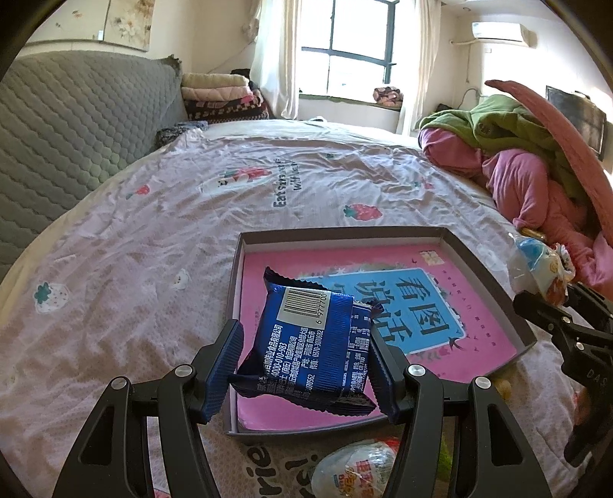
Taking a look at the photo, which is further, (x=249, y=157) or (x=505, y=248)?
(x=249, y=157)

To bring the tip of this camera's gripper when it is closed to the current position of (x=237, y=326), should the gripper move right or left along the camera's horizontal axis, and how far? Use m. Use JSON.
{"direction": "left", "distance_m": 0.031}

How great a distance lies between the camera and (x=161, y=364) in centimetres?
16.6

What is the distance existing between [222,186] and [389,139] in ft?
3.311

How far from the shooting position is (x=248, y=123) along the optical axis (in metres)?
1.254

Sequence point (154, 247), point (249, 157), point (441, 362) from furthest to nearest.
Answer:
point (249, 157) → point (154, 247) → point (441, 362)

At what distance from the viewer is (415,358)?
0.604 feet

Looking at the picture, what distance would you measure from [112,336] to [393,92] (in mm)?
3203

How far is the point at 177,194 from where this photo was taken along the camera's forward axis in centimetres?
39.9

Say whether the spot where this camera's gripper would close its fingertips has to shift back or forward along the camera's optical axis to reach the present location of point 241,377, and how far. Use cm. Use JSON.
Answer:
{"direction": "back", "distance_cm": 4.4}

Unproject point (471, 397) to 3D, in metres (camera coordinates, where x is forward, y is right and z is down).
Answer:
(0.057, 0.059, 0.047)

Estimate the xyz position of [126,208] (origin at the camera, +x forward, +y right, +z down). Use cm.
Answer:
(36.0, -34.5, -10.7)

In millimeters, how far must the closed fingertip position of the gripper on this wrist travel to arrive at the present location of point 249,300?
118

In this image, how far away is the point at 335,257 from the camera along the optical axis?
29.4 centimetres

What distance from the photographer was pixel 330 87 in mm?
2634

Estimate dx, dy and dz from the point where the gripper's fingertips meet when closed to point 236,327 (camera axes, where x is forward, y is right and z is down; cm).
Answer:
(-2.4, -3.1, -0.4)

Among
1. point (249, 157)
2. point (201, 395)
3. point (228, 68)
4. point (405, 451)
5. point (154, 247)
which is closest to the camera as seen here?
point (405, 451)

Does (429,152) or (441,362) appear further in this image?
(429,152)

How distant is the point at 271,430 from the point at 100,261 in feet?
1.035

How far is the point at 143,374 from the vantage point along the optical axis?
6.10 inches

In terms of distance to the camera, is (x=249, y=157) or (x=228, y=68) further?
(x=228, y=68)

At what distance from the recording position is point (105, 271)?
0.233 m

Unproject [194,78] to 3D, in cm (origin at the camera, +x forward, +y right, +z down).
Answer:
(117.7, -77.9, -132.7)

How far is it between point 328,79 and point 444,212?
323.9 centimetres

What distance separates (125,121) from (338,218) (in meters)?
0.964

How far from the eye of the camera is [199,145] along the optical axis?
27.66 inches
